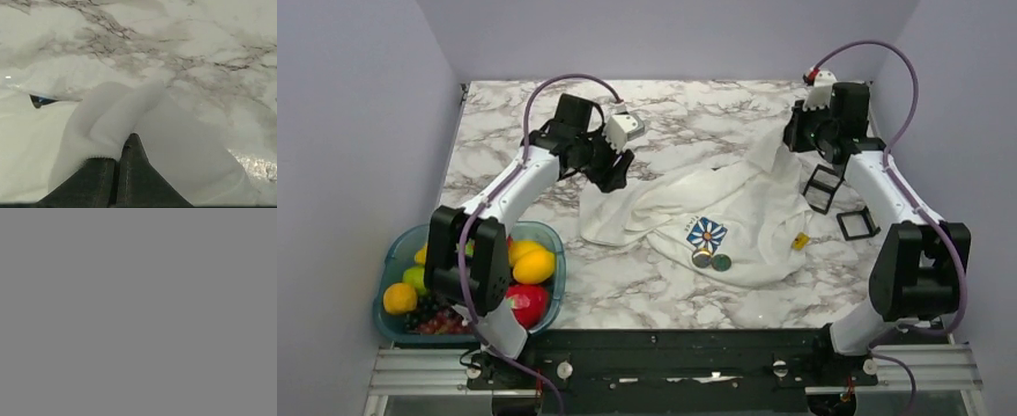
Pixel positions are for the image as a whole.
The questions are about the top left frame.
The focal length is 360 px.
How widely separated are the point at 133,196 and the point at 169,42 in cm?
26.8

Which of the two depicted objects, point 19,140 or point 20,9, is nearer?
point 19,140

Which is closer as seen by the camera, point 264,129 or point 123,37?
point 264,129

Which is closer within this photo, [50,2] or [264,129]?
[264,129]

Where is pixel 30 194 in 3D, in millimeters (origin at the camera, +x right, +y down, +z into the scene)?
(-100, 84, 335)

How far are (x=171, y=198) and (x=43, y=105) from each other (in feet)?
0.931

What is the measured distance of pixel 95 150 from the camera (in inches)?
4.85

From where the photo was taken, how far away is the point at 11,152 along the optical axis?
34.5 centimetres

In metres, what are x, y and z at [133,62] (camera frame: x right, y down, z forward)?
(-0.005, -0.039, 0.341)

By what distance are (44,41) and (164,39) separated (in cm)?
12.0

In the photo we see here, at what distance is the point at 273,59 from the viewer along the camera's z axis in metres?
0.321

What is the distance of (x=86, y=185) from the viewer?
0.301ft

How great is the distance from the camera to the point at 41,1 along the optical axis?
0.367m

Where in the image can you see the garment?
(108, 115)

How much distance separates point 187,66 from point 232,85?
0.044 meters

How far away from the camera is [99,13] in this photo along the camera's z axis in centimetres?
35.5

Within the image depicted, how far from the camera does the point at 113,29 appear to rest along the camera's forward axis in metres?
0.349

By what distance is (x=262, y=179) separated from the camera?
12.10 inches
